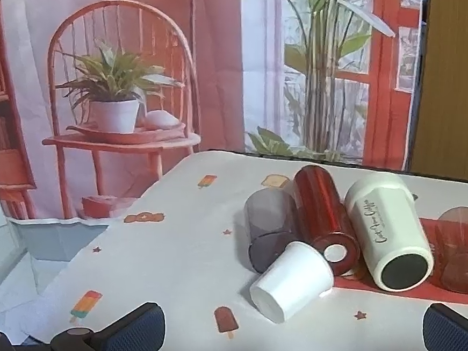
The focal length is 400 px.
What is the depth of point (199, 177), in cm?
68.4
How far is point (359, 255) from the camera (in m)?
0.452
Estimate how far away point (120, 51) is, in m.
0.824
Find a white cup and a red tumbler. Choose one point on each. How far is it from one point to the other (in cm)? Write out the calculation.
White cup: pixel (297, 278), depth ~ 39.1 cm
Red tumbler: pixel (324, 222), depth ~ 47.0 cm
Offset in the image plane ~ 6.2 cm
Depth offset = 47.0 - 39.1 = 7.9 cm
Distance = sqrt(offset in the image plane**2 + depth offset**2) = sqrt(6.2**2 + 7.9**2) = 10.0 cm
